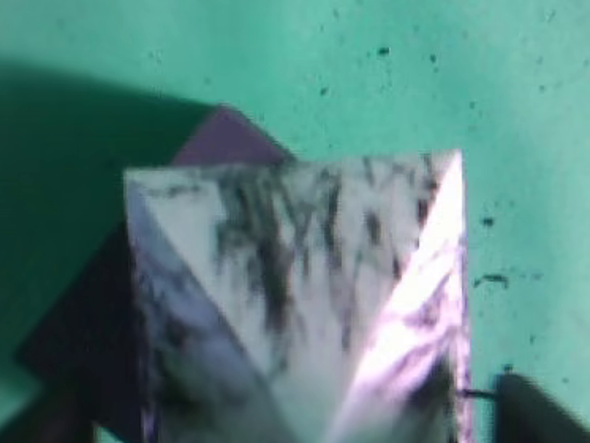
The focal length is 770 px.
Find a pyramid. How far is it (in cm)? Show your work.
Pixel: (301, 320)
Edges: (142, 330), (467, 309)
Span in the image = sqrt((467 - 142)**2 + (330 - 309)**2) = 326 px
Real span ~ 5.3 cm
Distance from the camera = focal length * real span / span in the image = 770 * 5.3 / 326 = 12.5 cm
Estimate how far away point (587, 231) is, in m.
0.21
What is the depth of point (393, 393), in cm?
12.2
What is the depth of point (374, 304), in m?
0.12
